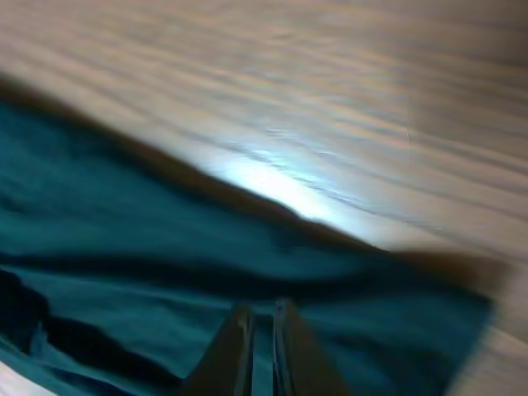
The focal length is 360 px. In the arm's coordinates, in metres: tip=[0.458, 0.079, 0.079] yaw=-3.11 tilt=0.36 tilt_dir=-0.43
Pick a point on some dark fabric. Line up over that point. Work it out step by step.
Dark fabric: pixel (86, 267)
Spot straight below the gripper: (321, 221)
Gap right in the image ≈ -0.158 m
Gap up in the image ≈ -0.052 m
Image right, in the arm's axes = (cos(yaw), sin(yaw)) = (cos(-3.11), sin(-3.11)) = (-1.000, -0.032)
Image up, in the arm's axes = (-sin(yaw), cos(yaw)) = (0.032, -1.000)
Move = gap right × image right + gap up × image up = -0.158 × (-1.000, -0.032) + (-0.052) × (0.032, -1.000) = (0.156, 0.057) m
Target = tip + move = (0.458, 0.079) + (0.156, 0.057) = (0.614, 0.136) m
Length of the move = √(0.156² + 0.057²) = 0.166 m
Lined up before moving (within 0.02 m)? 0.166 ≥ 0.02, so no
